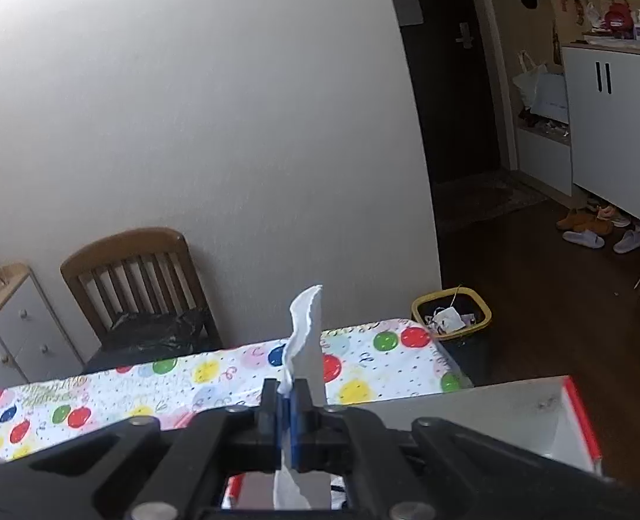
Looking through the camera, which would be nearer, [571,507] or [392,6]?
[571,507]

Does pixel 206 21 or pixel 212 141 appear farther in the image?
pixel 212 141

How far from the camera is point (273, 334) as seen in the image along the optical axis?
1413 millimetres

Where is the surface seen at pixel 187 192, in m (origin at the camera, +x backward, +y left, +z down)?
(-1.180, 0.367, -0.194)

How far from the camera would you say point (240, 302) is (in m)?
1.350

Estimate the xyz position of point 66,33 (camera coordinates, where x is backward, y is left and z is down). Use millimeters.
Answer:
(-922, 665, -629)

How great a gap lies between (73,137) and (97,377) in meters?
0.757

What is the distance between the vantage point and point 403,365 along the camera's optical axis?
0.518 metres

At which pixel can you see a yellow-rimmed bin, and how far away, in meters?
(452,312), 1.347 meters

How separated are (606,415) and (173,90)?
1585 mm

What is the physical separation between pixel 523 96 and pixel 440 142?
0.662m

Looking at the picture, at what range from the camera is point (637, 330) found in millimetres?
1355

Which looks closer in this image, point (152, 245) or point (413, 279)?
point (152, 245)

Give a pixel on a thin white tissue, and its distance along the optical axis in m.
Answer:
(305, 338), 0.145 m

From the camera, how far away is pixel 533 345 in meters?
1.471

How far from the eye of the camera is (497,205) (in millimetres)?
2514

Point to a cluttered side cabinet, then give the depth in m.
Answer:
(2, 309), 0.981 m

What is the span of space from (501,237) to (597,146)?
73.7cm

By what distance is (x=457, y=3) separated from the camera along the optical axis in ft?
7.897

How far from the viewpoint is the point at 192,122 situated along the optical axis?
1.100 m
